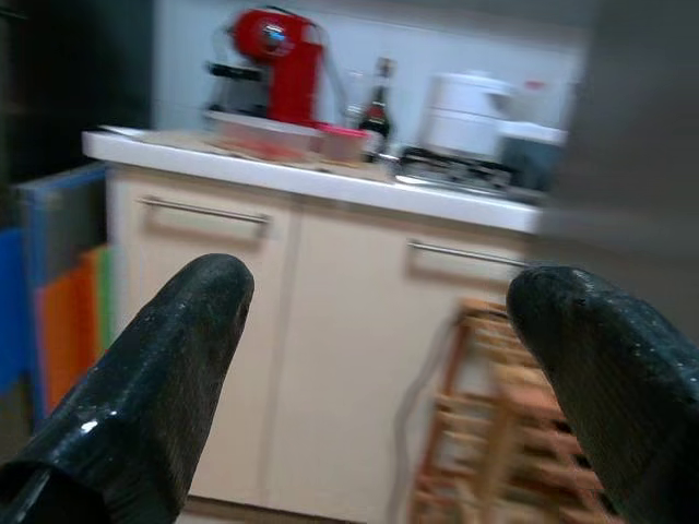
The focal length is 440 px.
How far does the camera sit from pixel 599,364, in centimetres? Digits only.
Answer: 7.4
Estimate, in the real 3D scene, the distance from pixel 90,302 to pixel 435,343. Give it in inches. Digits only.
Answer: 22.3
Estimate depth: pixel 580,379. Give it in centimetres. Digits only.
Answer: 8.0
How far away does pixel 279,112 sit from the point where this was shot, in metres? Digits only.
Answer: 0.958
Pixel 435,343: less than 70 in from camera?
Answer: yes
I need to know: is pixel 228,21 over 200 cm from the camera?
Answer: no
